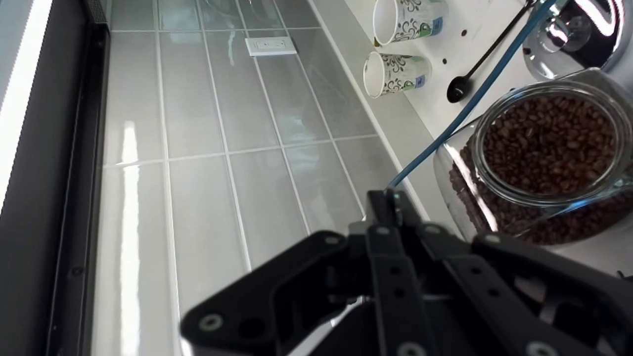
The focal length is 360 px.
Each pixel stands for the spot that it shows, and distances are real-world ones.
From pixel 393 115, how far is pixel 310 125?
182 mm

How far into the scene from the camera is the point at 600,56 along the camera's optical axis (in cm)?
41.1

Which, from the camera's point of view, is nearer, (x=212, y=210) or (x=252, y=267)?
(x=252, y=267)

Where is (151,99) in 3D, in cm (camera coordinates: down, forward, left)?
(-15.8, 71.4, 33.1)

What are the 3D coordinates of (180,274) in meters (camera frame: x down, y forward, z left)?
(0.135, 0.517, 0.198)

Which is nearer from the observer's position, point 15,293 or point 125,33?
point 15,293

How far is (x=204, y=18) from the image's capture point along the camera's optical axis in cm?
91.2

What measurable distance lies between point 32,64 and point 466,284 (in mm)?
628

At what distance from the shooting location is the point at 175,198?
59.1cm

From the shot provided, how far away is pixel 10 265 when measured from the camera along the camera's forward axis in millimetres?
412

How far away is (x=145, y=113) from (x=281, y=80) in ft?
0.953

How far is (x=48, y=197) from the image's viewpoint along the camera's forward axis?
0.517 metres

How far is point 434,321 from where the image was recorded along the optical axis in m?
0.087

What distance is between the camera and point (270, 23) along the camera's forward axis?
0.944 meters

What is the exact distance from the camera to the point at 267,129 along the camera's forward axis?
715mm

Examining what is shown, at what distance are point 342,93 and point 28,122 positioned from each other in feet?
1.845

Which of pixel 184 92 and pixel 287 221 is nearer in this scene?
pixel 287 221
